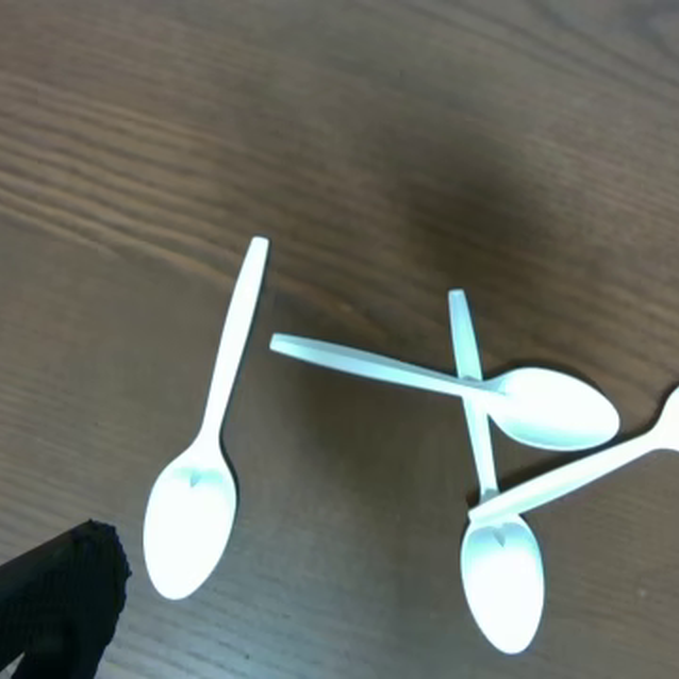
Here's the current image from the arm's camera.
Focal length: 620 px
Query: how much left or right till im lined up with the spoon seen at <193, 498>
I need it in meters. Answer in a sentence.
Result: Lining my fingers up with the spoon seen at <193, 498> takes a sideways move of 0.091m left.
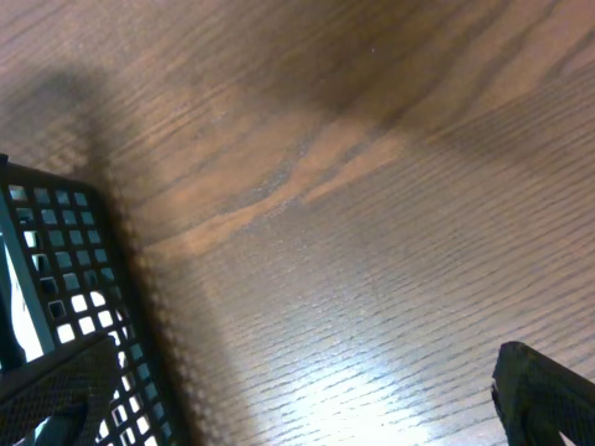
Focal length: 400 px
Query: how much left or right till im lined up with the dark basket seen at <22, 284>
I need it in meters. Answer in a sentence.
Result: Lining my fingers up with the dark basket seen at <22, 284> takes a sideways move of 0.124m left.
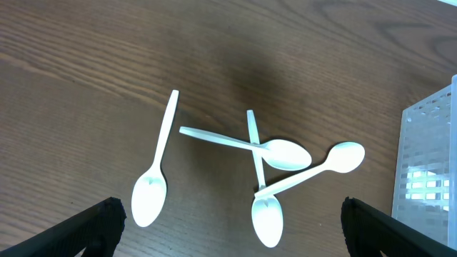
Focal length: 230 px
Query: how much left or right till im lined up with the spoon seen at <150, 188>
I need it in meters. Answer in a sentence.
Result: Lining my fingers up with the spoon seen at <150, 188> takes a sideways move of 0.091m left.
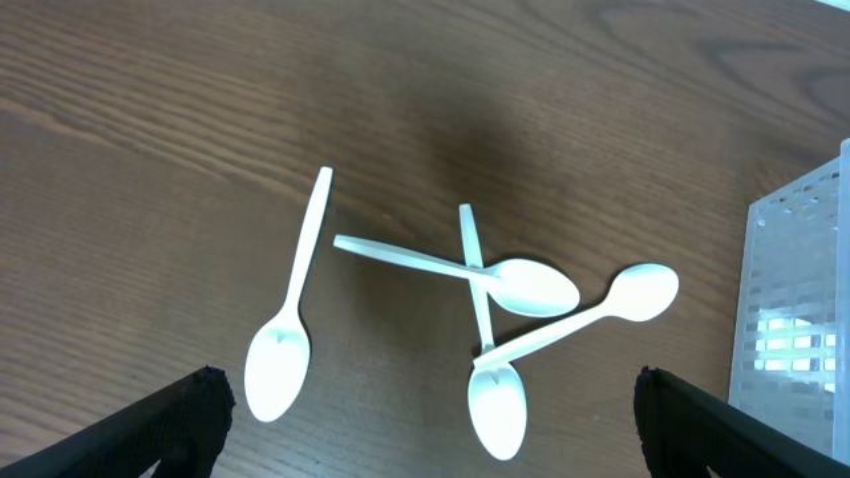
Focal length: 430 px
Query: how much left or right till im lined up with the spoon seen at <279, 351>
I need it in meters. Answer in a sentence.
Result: Lining my fingers up with the spoon seen at <279, 351> takes a sideways move of 0.091m left.
